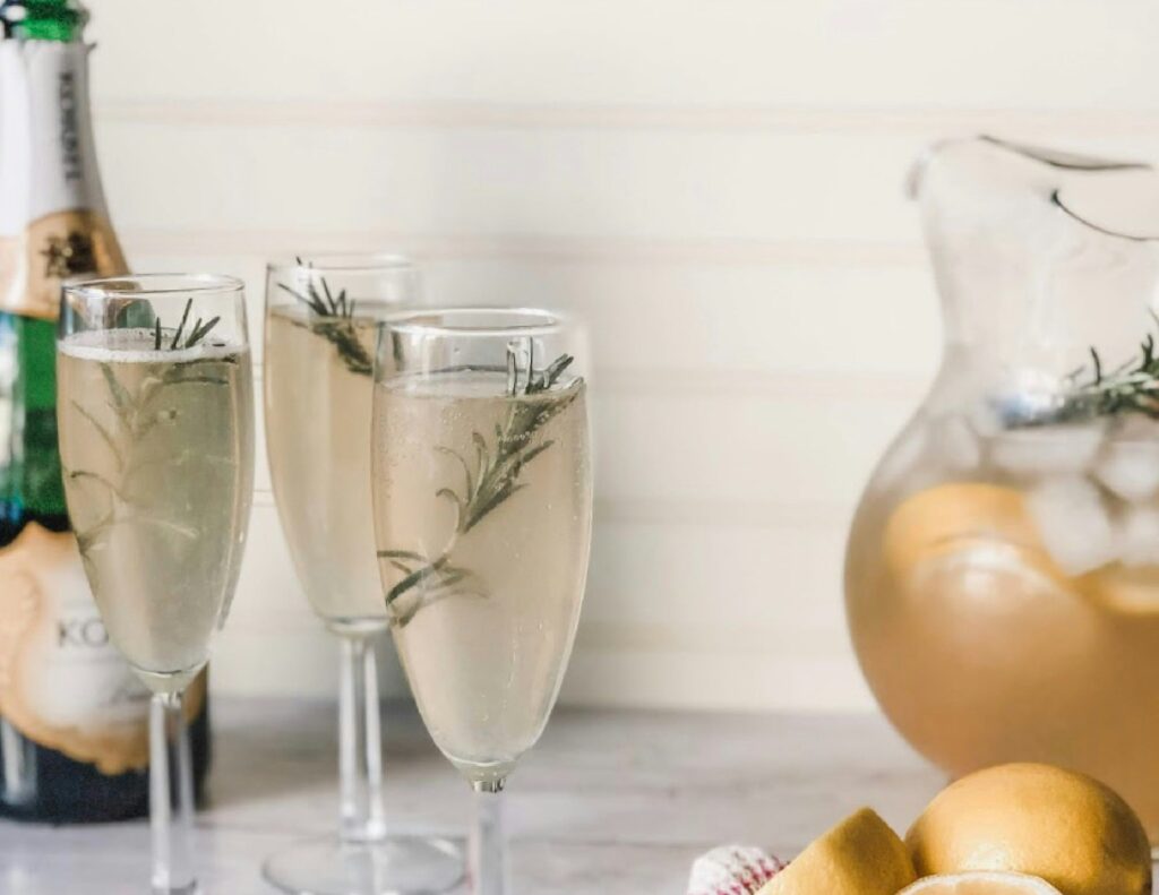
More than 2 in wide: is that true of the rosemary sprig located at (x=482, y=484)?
no
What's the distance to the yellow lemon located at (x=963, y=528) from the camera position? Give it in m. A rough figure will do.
roughly 0.81 m
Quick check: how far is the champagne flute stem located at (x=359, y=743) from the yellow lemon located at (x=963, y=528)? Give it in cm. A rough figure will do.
roughly 23 cm
